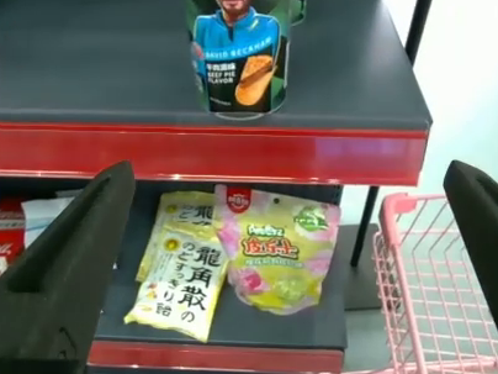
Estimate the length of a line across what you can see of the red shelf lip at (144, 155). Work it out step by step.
True size: about 4.0 cm
Opposite edges: (144, 178), (145, 125)
Size in pixels = sqrt((145 - 144)^2 + (178 - 125)^2) = 53 px
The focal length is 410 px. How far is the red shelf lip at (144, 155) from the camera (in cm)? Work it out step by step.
Depth = focal length * true size / size in pixels = 410 * 4.0 / 53 = 30.9 cm
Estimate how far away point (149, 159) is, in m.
0.297
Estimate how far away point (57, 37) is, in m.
0.377
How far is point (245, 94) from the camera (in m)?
0.268
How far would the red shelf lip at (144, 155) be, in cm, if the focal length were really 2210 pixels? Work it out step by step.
Depth = focal length * true size / size in pixels = 2210 * 4.0 / 53 = 166.8 cm
